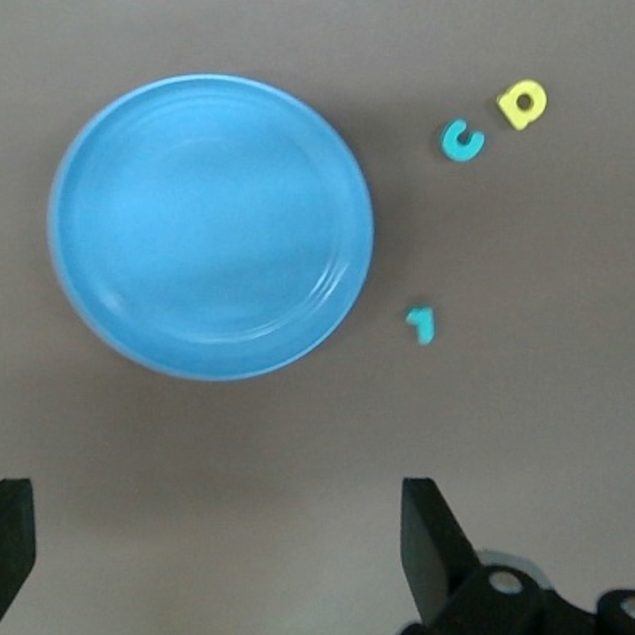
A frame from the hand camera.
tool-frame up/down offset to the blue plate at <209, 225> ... Up by 2.4 in.
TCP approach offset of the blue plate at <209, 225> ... 9.5 in.
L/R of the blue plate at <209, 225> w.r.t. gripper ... Left.
